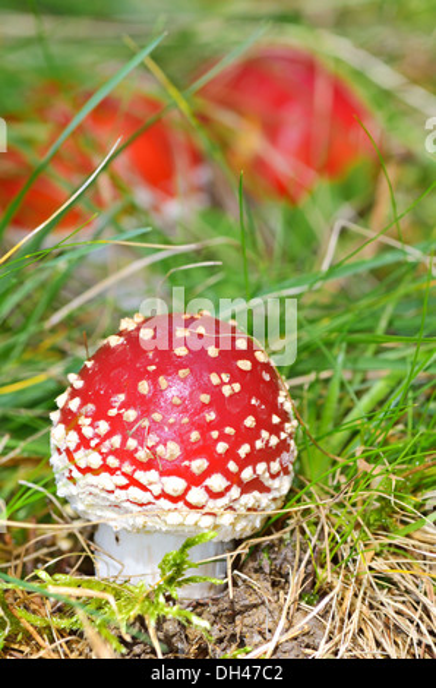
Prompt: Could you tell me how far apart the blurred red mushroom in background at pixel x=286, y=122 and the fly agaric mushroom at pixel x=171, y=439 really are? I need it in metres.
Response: around 0.241 metres

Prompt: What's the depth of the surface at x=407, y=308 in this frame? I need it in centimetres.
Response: around 35.8 centimetres

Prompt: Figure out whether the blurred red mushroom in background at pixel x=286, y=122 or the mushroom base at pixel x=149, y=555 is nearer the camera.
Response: the mushroom base

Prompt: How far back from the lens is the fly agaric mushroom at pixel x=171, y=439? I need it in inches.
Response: around 10.5 inches

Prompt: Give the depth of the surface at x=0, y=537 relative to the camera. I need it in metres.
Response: around 0.308 metres

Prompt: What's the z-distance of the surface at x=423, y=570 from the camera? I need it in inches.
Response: around 11.3 inches

